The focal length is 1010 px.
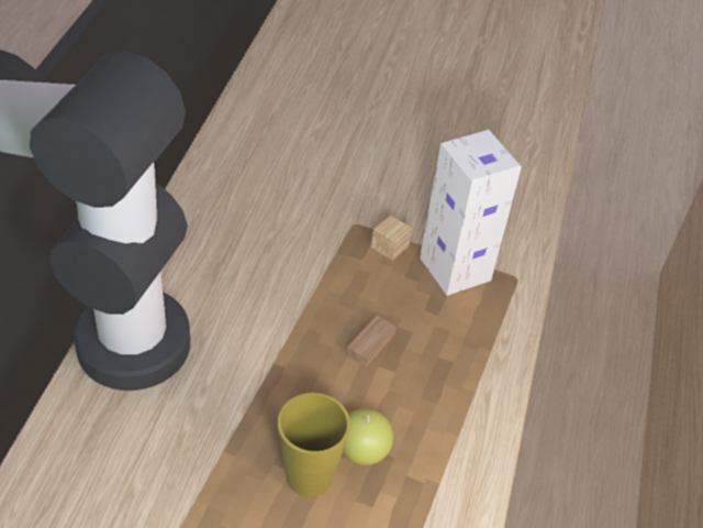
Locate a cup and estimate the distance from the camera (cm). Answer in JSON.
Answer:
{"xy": [312, 432], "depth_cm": 106.4}

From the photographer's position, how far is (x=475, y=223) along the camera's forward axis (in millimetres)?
1183

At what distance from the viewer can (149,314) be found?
109.3cm

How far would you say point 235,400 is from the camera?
1137 mm

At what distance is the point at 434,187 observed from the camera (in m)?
1.211

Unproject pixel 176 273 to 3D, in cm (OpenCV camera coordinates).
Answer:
(-21.9, 1.2, 125.8)

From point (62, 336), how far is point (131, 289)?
1.901ft

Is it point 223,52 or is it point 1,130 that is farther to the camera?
point 223,52

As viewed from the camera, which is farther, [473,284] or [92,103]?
[473,284]

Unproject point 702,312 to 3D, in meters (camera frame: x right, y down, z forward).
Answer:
(0.687, 0.096, 2.013)

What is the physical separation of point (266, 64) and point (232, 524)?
2.563ft

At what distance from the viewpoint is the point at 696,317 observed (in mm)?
2051

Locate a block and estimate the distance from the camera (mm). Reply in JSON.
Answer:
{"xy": [391, 238], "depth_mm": 1277}

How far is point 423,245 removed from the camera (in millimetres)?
1285

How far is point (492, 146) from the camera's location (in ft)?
3.821

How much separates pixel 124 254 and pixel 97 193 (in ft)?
0.304

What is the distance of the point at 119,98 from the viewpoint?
0.892m

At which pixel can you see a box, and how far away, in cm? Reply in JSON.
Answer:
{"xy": [468, 210], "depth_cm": 115.9}

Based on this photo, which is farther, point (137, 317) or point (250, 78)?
point (250, 78)

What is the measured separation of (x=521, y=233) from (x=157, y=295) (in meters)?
0.513
